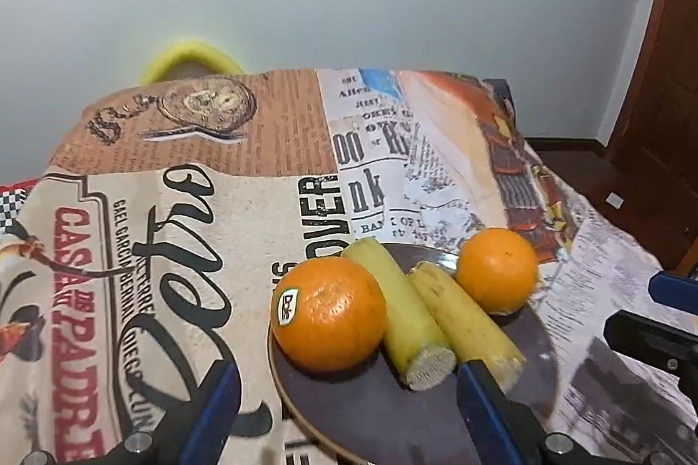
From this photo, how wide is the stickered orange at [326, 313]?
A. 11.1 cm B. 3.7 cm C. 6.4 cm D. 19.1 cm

C

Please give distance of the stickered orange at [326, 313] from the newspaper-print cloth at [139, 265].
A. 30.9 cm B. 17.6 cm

B

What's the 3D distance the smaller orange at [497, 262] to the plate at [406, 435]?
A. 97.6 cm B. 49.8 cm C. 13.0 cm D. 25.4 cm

C

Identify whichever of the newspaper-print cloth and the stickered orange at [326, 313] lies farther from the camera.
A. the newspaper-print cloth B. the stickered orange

A

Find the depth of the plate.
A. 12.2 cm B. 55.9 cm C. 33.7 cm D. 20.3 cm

D

